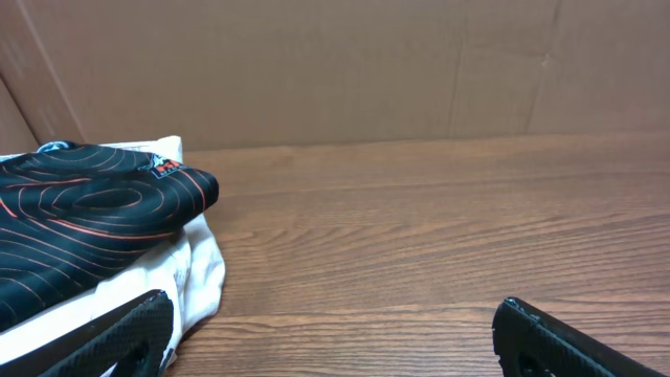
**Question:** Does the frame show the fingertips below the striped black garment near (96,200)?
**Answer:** yes

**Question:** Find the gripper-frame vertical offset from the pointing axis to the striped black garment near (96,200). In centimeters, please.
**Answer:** 5.2 centimeters down

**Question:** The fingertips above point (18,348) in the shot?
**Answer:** yes

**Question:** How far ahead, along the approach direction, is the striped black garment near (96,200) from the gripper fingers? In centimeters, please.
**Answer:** around 16.2 centimeters

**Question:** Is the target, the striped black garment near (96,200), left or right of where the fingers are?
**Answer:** left

